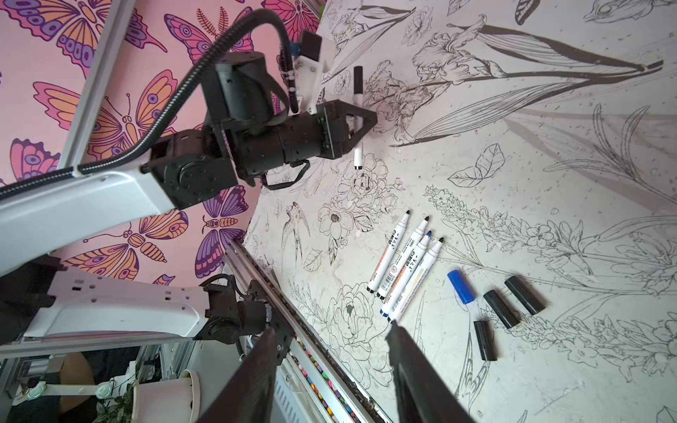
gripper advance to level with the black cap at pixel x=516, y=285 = 11.4 cm
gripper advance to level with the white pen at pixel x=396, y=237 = 22.1 cm
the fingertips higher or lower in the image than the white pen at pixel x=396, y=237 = lower
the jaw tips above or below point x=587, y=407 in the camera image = above
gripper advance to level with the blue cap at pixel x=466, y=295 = 13.0 cm
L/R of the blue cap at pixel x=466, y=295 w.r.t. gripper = right
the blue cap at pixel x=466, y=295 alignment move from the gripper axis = right by 15.1 cm, then down by 11.4 cm
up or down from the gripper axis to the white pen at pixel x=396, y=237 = down
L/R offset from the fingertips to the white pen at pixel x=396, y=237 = right by 9.4 cm
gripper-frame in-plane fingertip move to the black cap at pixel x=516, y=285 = right by 18.4 cm, then down by 8.4 cm
